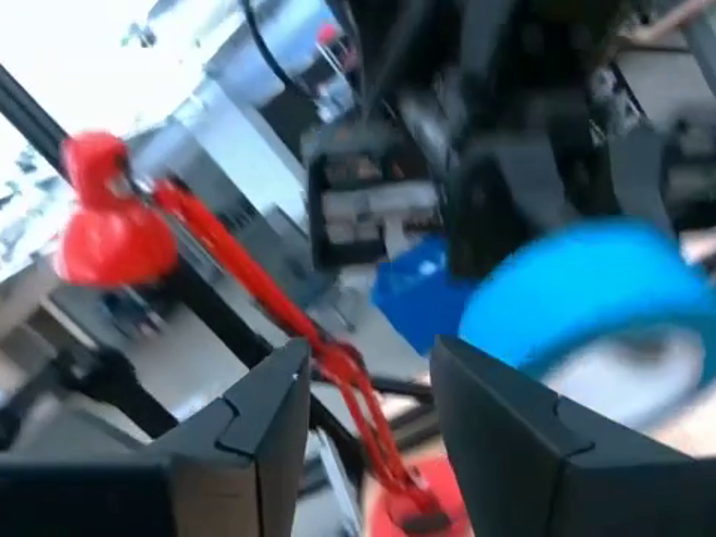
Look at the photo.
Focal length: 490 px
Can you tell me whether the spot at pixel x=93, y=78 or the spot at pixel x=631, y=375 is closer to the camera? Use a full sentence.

Measured from the camera, the closer of the spot at pixel x=93, y=78 and the spot at pixel x=631, y=375 is the spot at pixel x=631, y=375.

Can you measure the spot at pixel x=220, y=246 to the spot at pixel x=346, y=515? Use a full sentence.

The spot at pixel x=220, y=246 and the spot at pixel x=346, y=515 sit about 475mm from each other.

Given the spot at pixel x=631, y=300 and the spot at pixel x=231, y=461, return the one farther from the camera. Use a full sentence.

Out of the spot at pixel x=631, y=300 and the spot at pixel x=231, y=461, the one further from the camera is the spot at pixel x=631, y=300.

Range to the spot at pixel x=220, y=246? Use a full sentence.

In this image, the depth of the spot at pixel x=220, y=246 is roughly 436mm.

